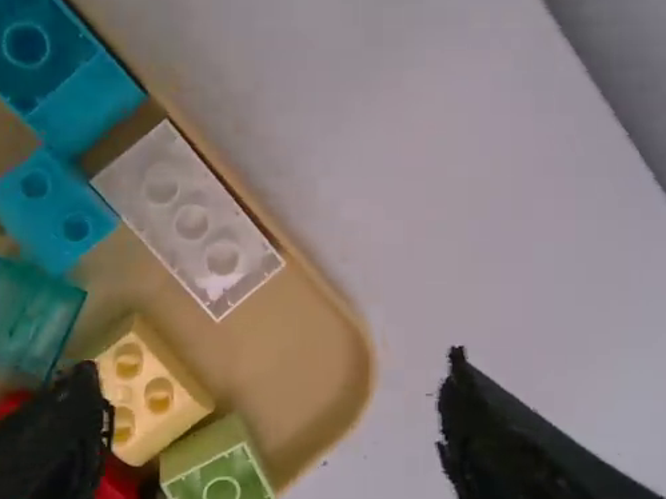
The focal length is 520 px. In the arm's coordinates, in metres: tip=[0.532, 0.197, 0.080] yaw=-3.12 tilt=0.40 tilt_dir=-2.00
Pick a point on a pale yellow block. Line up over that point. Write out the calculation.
Pale yellow block: at (148, 391)
Going straight down, the gripper lands at: (222, 278)
Error right in the picture ≈ -0.026 m
Error up in the picture ≈ -0.036 m
Picture right, in the arm's axes = (cos(yaw), sin(yaw)) = (cos(-3.12), sin(-3.12)) = (-1.000, -0.022)
Picture up, in the arm's axes = (-sin(yaw), cos(yaw)) = (0.022, -1.000)
Move = error right × picture right + error up × picture up = -0.026 × (-1.000, -0.022) + (-0.036) × (0.022, -1.000) = (0.025, 0.037) m
Target = tip + move = (0.532, 0.197) + (0.025, 0.037) = (0.557, 0.234) m
Distance to move = √(0.025² + 0.037²) = 0.045 m
Lined up before moving (within 0.02 m)? 0.045 ≥ 0.02, so no
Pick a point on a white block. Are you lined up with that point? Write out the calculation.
White block: at (186, 222)
Going straight down, the gripper lands at: (222, 278)
Error right in the picture ≈ -0.013 m
Error up in the picture ≈ 0.020 m
Picture right, in the arm's axes = (cos(yaw), sin(yaw)) = (cos(-3.12), sin(-3.12)) = (-1.000, -0.022)
Picture up, in the arm's axes = (-sin(yaw), cos(yaw)) = (0.022, -1.000)
Move = error right × picture right + error up × picture up = -0.013 × (-1.000, -0.022) + 0.020 × (0.022, -1.000) = (0.013, -0.020) m
Target = tip + move = (0.532, 0.197) + (0.013, -0.020) = (0.545, 0.177) m
Distance to move = √(0.013² + (-0.020)²) = 0.024 m
Lined up (within 0.02 m)? 0.024 ≥ 0.02, so no
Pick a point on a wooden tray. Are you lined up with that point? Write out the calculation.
Wooden tray: at (342, 414)
Going straight down, the gripper lands at: (222, 278)
Error right in the picture ≈ 0.049 m
Error up in the picture ≈ -0.060 m
Picture right, in the arm's axes = (cos(yaw), sin(yaw)) = (cos(-3.12), sin(-3.12)) = (-1.000, -0.022)
Picture up, in the arm's axes = (-sin(yaw), cos(yaw)) = (0.022, -1.000)
Move = error right × picture right + error up × picture up = 0.049 × (-1.000, -0.022) + (-0.060) × (0.022, -1.000) = (-0.050, 0.059) m
Target = tip + move = (0.532, 0.197) + (-0.050, 0.059) = (0.482, 0.256) m
Distance to move = √((-0.050)² + 0.059²) = 0.077 m
Lined up (within 0.02 m)? 0.077 ≥ 0.02, so no
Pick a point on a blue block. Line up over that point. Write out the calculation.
Blue block: at (36, 52)
Going straight down, the gripper lands at: (222, 278)
Error right in the picture ≈ -0.055 m
Error up in the picture ≈ 0.073 m
Picture right, in the arm's axes = (cos(yaw), sin(yaw)) = (cos(-3.12), sin(-3.12)) = (-1.000, -0.022)
Picture up, in the arm's axes = (-sin(yaw), cos(yaw)) = (0.022, -1.000)
Move = error right × picture right + error up × picture up = -0.055 × (-1.000, -0.022) + 0.073 × (0.022, -1.000) = (0.057, -0.072) m
Target = tip + move = (0.532, 0.197) + (0.057, -0.072) = (0.589, 0.125) m
Distance to move = √(0.057² + (-0.072)²) = 0.092 m
Lined up before moving (within 0.02 m)? 0.092 ≥ 0.02, so no
